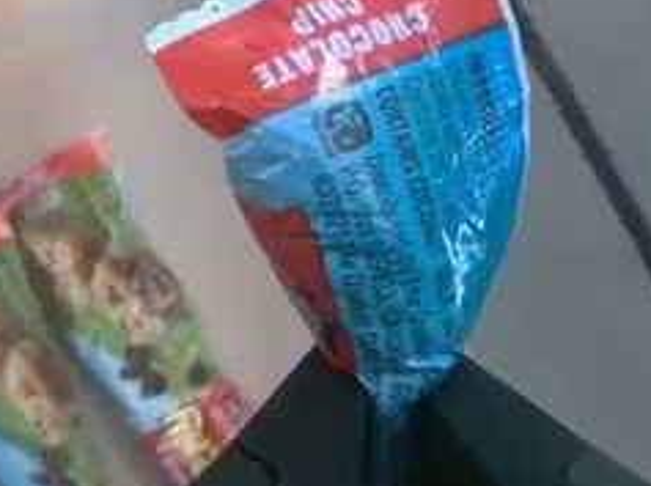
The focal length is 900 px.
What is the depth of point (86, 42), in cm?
31.6
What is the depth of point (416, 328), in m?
0.086
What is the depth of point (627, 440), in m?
1.526
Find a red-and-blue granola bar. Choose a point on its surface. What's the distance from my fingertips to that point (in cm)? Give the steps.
Where the fingertips would meet: at (373, 366), depth ≈ 10.9 cm
Red-and-blue granola bar: at (369, 152), depth ≈ 8.1 cm
Forward = object depth - fingertip depth = 8.1 - 10.9 = -2.8 cm
Right of the fingertips ≈ -0.3 cm
Down from the fingertips ≈ -2.4 cm
Straight-line distance = √(forward² + right² + down²) = √((-2.8)² + (-0.3)² + (-2.4)²) = 3.7 cm
